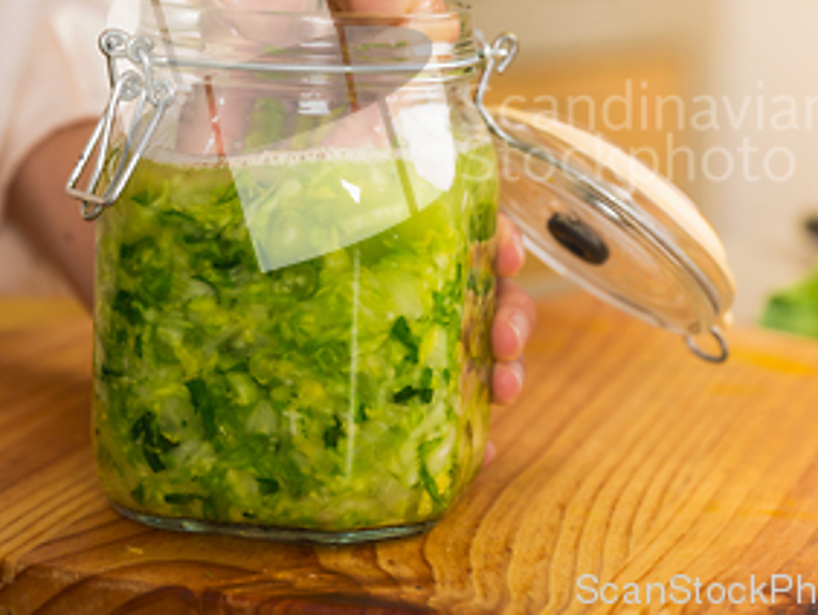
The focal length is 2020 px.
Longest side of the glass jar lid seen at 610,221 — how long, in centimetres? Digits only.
10.8
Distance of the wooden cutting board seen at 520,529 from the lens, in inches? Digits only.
22.7
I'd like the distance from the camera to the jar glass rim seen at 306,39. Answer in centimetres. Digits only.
54.3
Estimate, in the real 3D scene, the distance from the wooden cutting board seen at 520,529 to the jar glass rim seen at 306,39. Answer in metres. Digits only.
0.154
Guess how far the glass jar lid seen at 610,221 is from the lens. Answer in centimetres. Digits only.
61.1
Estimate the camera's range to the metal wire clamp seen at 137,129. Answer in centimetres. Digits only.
56.1
